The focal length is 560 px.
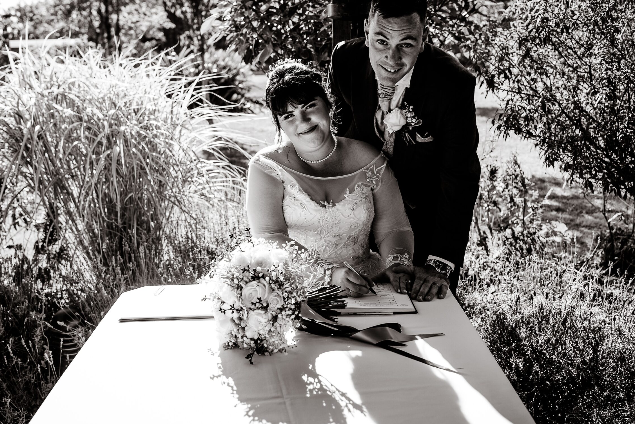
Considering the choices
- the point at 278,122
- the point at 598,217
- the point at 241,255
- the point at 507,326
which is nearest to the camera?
the point at 241,255

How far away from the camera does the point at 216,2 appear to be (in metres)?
4.77

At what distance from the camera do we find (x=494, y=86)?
3.88 m

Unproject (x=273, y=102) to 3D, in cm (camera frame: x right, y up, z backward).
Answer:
(-19, 48, -246)

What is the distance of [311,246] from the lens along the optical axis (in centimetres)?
272

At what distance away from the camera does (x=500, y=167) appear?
483cm

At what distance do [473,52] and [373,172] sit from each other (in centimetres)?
196

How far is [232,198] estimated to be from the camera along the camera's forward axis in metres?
4.70

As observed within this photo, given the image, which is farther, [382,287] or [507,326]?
[507,326]

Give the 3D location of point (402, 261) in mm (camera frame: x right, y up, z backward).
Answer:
(376, -220, -2492)

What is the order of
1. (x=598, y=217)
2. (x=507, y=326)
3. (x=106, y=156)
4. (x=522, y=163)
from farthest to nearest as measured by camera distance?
(x=522, y=163), (x=598, y=217), (x=106, y=156), (x=507, y=326)

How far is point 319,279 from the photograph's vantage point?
209 centimetres

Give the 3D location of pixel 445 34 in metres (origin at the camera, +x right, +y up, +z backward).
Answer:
(0.98, 1.36, -4.28)

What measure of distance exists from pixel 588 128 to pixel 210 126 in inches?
108

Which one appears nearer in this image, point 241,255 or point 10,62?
point 241,255

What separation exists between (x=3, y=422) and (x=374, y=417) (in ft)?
7.58

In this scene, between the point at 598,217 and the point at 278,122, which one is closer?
the point at 278,122

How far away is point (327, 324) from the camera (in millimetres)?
1793

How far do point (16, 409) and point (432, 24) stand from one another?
11.4 ft

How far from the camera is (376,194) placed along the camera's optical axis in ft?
8.87

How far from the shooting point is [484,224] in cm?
480

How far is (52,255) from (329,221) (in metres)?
2.40

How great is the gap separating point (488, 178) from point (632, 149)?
1.16 metres
